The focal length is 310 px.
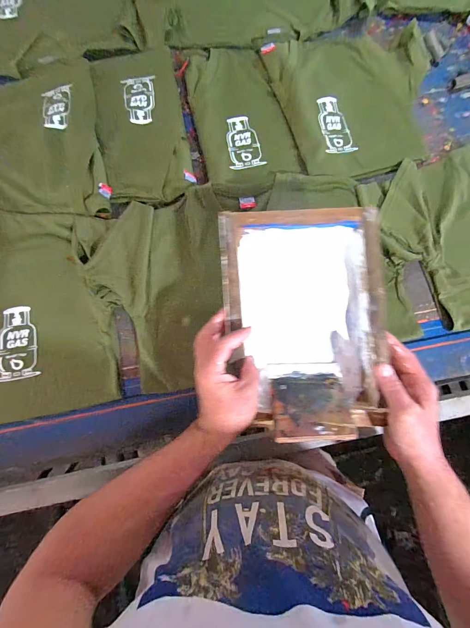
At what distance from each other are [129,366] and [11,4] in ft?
3.010

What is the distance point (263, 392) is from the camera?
0.456 metres

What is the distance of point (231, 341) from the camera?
15.97 inches

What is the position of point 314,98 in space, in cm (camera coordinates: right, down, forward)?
(16.3, -44.4, 63.2)

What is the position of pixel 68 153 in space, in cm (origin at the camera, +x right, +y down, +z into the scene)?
(-32.2, -30.9, 59.2)

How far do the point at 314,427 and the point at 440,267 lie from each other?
391 millimetres

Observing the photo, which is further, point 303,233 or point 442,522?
point 303,233

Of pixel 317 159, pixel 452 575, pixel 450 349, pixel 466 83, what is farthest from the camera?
pixel 466 83

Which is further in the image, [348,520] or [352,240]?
[352,240]

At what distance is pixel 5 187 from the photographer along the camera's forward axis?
574 mm

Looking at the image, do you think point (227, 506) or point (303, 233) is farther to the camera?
point (303, 233)

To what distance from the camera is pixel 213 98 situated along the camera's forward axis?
2.118 feet

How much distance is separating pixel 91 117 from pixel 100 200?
0.661 ft

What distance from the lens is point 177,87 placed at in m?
0.666

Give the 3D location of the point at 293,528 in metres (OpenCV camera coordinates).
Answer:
(0.062, 0.227, 0.325)

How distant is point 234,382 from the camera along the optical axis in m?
0.398

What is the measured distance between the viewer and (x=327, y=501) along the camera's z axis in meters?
0.383

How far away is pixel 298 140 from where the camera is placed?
0.616 meters

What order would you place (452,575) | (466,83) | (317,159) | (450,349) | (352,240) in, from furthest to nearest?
(466,83), (317,159), (450,349), (352,240), (452,575)

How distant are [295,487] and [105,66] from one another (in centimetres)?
89.1

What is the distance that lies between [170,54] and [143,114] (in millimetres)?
174

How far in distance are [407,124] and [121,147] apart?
23.76 inches

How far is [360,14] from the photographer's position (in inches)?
27.97
